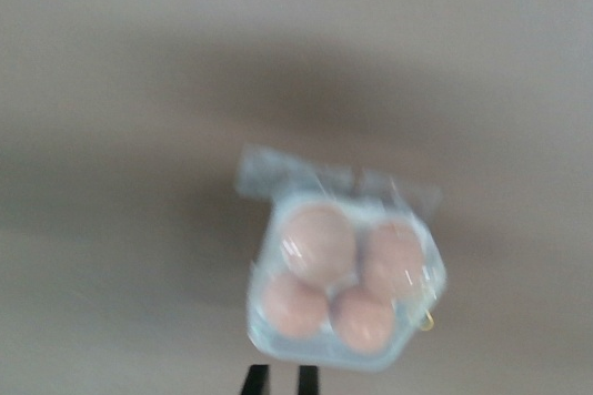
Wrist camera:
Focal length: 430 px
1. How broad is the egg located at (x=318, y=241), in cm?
~4.4 centimeters
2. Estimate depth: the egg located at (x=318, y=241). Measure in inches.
~9.5 inches
